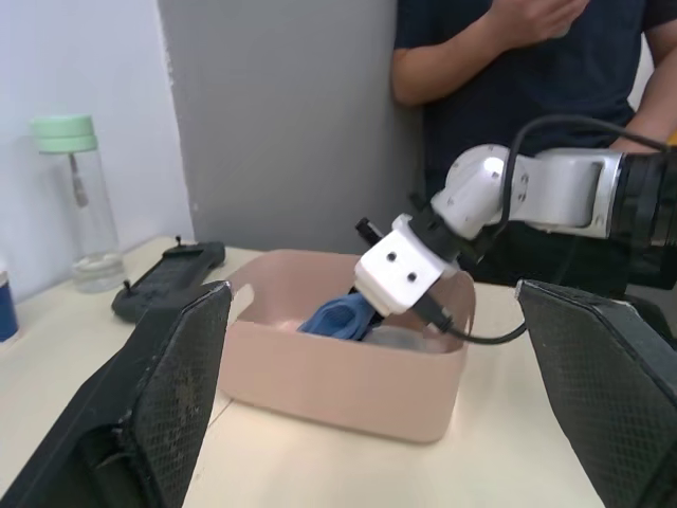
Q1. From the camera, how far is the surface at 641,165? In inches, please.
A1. 10.6 inches.

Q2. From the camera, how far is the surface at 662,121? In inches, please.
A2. 25.9 inches.

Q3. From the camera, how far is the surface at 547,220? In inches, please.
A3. 11.3 inches.

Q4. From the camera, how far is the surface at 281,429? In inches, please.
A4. 14.1 inches.

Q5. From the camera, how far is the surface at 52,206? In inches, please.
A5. 24.4 inches.

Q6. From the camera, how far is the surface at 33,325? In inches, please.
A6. 20.8 inches.

